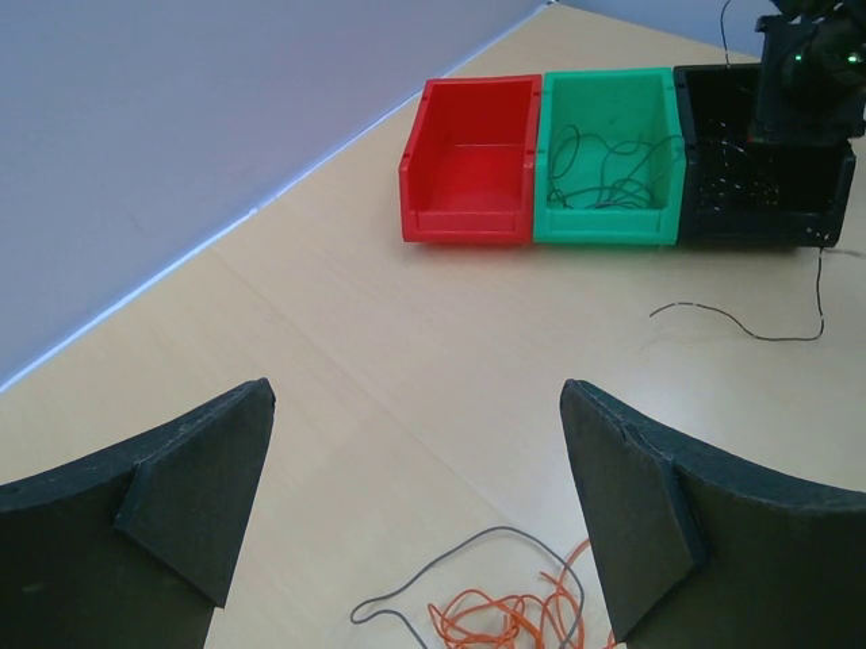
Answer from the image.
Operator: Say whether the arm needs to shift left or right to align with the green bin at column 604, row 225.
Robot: right
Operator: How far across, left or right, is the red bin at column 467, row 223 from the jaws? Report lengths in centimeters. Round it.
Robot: 3cm to the right
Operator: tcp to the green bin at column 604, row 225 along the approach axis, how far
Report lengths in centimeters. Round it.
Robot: 28cm
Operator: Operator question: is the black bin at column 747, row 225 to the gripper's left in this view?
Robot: nope
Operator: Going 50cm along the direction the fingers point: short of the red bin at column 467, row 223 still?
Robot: nope
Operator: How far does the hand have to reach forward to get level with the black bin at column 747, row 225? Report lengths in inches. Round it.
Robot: 10in
